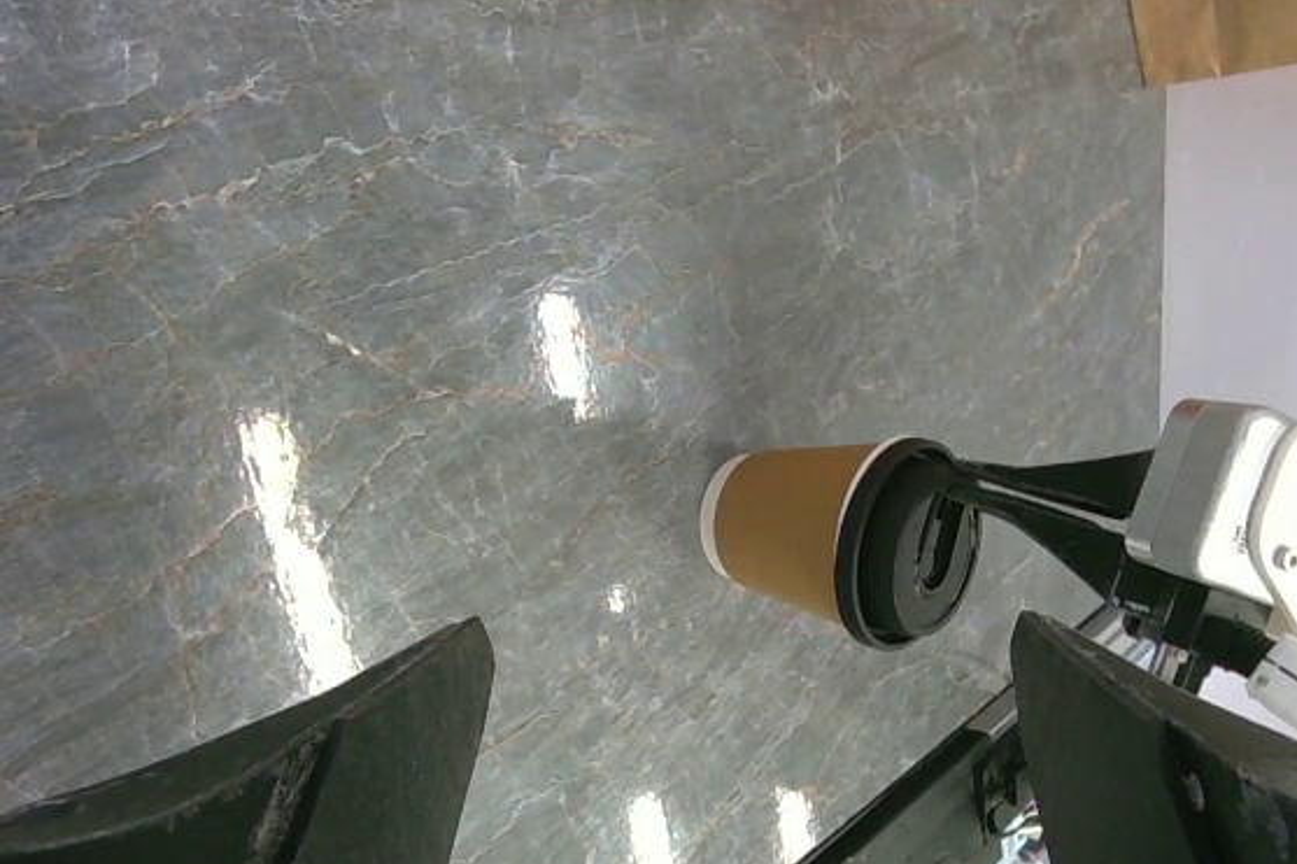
Input: How much jaw opening does the takeout coffee cup require? No need to be exact.
Output: I'd put it at 7 centimeters.
Input: What's the real length of the takeout coffee cup, longest dimension? No need to be exact.
Output: Somewhere around 12 centimeters.
Input: Depth estimate for the black lid, please. No need to be exact.
Output: Close to 35 centimeters.
